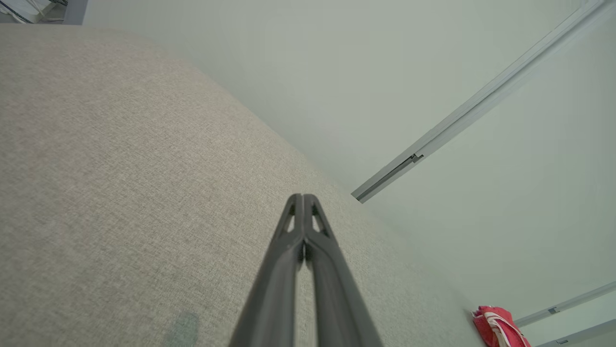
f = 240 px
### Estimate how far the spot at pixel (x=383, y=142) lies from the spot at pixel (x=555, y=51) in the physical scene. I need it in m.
I get 0.444 m.

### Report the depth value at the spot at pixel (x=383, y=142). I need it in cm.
Roughly 70.5 cm from the viewpoint.

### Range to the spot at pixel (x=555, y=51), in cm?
It's roughly 51.2 cm from the lens.

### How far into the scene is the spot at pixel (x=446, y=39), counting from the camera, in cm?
55.6 cm from the camera.

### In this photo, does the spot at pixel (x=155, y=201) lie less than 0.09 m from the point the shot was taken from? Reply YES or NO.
NO

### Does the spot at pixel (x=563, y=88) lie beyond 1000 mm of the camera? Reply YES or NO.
NO

